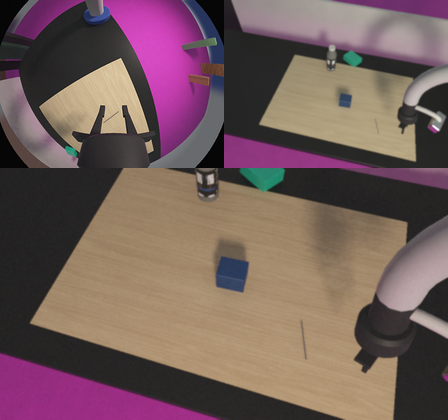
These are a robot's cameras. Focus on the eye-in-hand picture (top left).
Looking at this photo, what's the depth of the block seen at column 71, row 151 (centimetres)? Looks like 25 cm.
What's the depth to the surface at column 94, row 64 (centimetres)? 21 cm or so.
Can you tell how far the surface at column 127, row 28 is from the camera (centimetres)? Somewhere near 82 cm.
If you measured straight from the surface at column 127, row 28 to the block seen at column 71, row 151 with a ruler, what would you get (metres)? Somewhere around 1.38 m.
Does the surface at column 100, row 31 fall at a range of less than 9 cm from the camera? No
